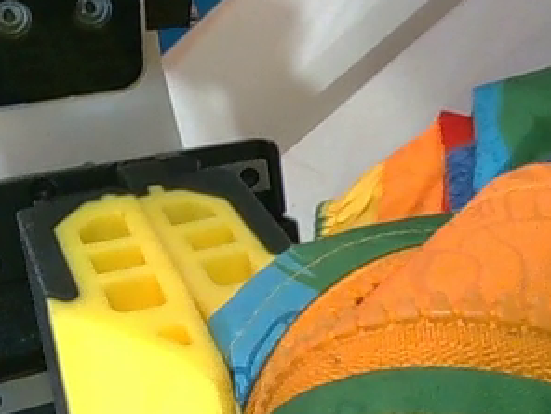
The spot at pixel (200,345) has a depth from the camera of 0.120 metres.
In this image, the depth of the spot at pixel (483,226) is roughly 0.092 metres.
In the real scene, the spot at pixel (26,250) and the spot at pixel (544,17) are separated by 0.528 metres, point to point.
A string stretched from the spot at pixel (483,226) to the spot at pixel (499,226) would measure 0.002 metres.
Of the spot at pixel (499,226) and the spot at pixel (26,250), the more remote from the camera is the spot at pixel (26,250).
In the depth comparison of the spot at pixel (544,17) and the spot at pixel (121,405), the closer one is the spot at pixel (121,405).
